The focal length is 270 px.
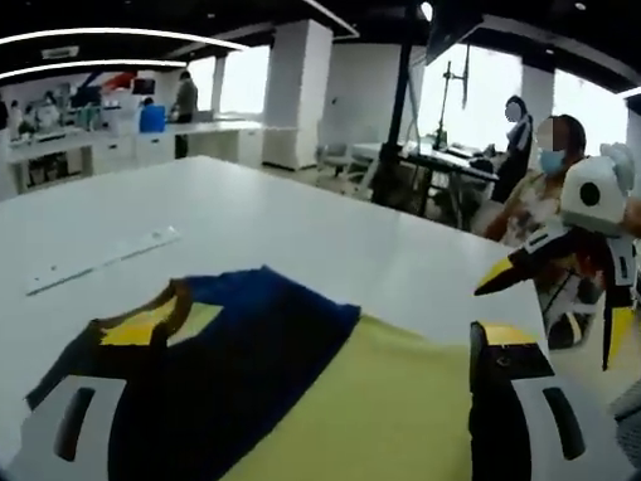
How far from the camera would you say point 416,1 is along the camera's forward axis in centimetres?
59.3

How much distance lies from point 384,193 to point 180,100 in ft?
14.288

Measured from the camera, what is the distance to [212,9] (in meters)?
2.776

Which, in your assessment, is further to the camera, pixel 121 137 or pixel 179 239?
pixel 121 137

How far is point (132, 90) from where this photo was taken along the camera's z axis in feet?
10.920

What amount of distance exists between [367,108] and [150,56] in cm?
538.0

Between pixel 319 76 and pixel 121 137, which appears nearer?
pixel 121 137

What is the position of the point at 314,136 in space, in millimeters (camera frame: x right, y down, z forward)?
(-105, -1764, 4328)

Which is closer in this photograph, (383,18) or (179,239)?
(179,239)

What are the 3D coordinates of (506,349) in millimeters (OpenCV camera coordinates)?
(73, 45, 80)

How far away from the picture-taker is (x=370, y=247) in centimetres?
46.4

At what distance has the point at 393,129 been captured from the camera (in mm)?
780

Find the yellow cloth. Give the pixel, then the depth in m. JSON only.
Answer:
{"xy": [369, 421], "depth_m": 0.179}

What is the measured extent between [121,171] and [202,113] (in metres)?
3.934

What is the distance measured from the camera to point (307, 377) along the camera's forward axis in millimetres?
214

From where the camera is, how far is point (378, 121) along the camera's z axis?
4.498 m

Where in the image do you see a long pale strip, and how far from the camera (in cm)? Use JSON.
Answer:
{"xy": [105, 261], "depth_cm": 30.1}

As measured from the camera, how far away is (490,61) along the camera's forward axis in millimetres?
2908

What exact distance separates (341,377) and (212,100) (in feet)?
21.361
